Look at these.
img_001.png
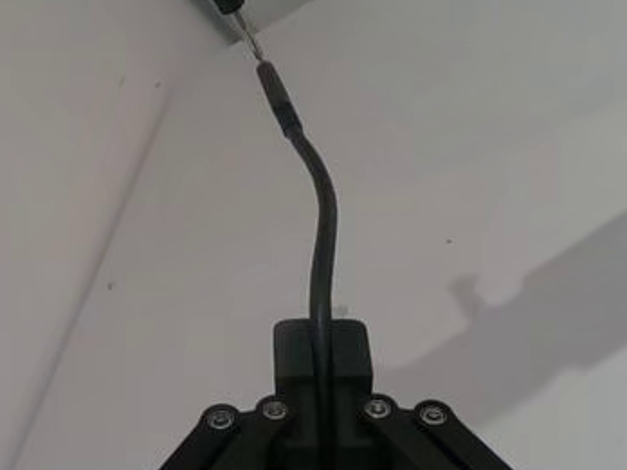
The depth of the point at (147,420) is fifty-two centimetres.
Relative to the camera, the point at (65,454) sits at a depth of fifty-four centimetres.
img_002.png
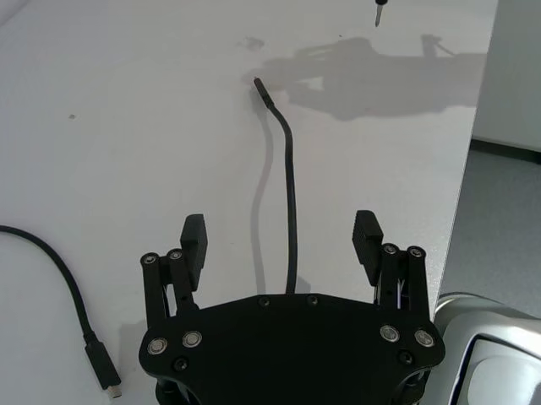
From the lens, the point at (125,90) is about thirty-five centimetres away.
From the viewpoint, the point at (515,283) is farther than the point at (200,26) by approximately forty-nine centimetres.
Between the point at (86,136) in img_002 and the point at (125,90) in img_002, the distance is seven centimetres.
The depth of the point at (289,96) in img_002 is thirty-three centimetres.
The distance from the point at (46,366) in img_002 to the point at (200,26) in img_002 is thirty-eight centimetres.
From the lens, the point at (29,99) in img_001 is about seventy-six centimetres away.
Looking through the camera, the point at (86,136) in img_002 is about thirty-one centimetres away.
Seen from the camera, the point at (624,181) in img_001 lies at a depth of forty-two centimetres.
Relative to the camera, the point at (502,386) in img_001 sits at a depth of thirty-six centimetres.
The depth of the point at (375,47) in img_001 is seventy-two centimetres.
